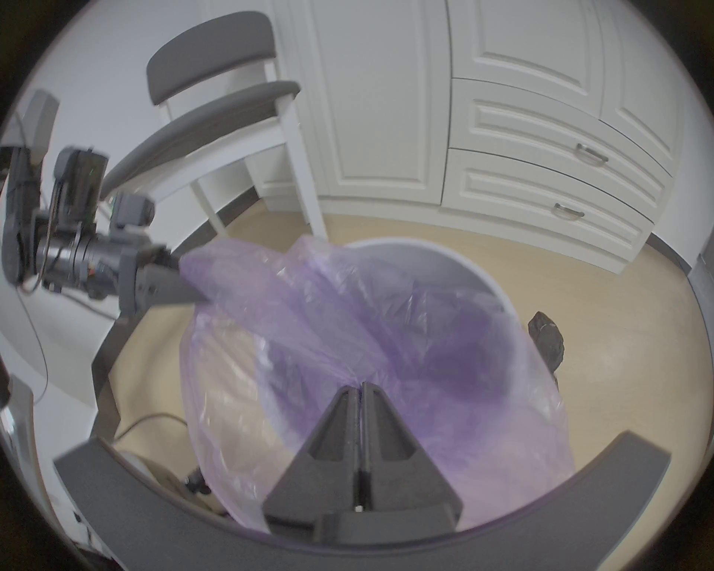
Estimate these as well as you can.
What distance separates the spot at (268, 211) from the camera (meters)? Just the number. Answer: 0.891
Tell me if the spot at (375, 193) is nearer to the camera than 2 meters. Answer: yes
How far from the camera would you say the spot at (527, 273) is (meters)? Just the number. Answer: 0.445
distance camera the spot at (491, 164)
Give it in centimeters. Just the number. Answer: 39.7
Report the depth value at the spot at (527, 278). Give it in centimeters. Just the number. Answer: 43.5
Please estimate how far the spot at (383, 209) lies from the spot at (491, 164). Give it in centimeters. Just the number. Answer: 38.1
